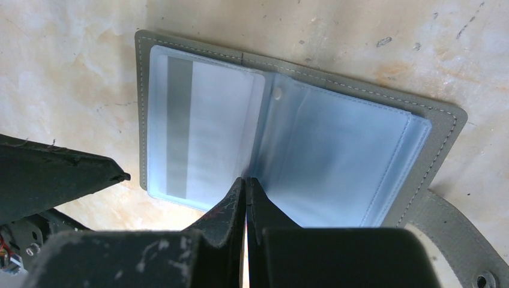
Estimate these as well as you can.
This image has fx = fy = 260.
Before grasping, the arm should get the card holder near 341,144 into the image centre. Should the camera yaw left or right?
right

Which edge of the photo, left or right, is the card holder near 341,144 farther from?
left

